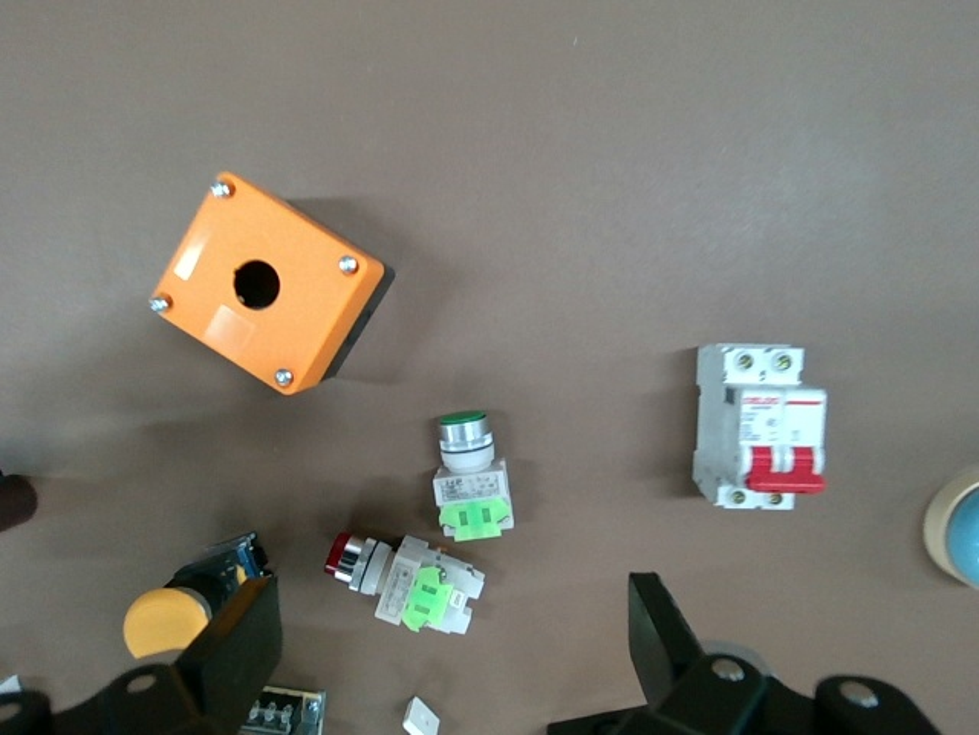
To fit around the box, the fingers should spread 99 mm.
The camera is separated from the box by 275 mm.
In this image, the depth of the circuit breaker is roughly 255 mm.
